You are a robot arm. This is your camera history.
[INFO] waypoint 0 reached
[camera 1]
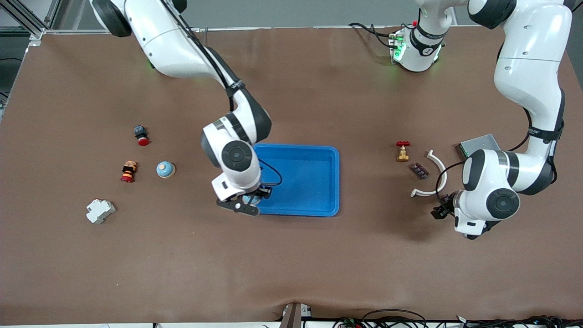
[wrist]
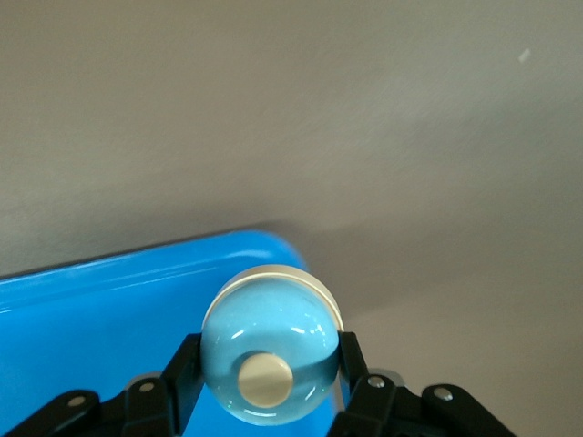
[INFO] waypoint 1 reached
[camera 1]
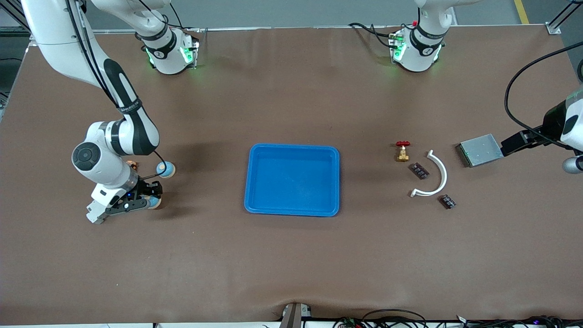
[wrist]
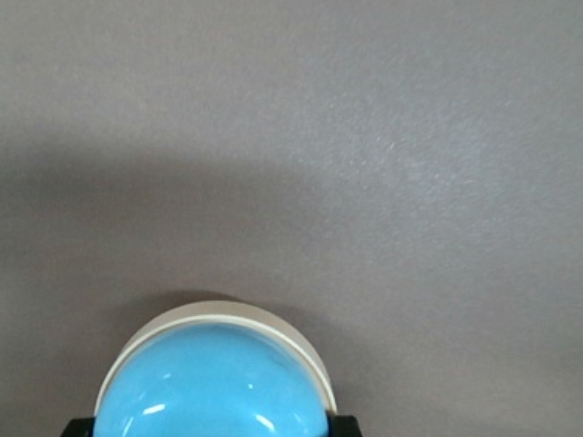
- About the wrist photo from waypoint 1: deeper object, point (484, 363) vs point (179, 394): point (484, 363)
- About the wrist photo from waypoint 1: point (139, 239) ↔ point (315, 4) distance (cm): 8
